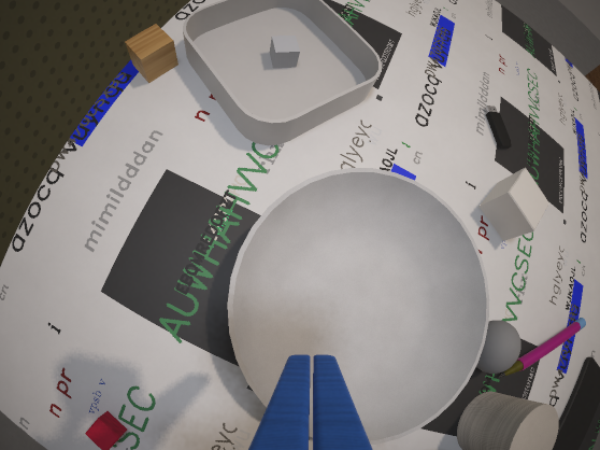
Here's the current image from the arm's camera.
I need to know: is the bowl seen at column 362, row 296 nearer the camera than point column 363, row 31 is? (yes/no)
yes
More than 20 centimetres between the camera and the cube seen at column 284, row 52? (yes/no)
yes
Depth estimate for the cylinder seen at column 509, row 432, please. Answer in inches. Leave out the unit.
6.2
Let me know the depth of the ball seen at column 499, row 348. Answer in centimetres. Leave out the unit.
19.0
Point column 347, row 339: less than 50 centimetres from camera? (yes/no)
yes
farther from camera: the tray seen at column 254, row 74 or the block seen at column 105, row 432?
tray
